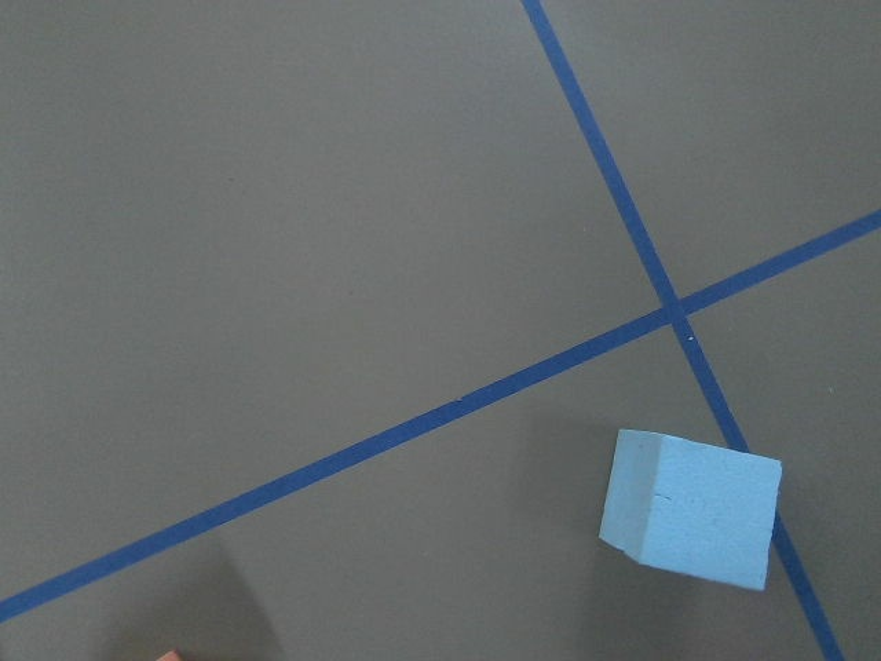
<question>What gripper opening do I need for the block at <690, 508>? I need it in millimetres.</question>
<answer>I'd say 79 millimetres.</answer>
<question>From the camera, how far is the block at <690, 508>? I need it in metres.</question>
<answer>0.290 metres from the camera.</answer>
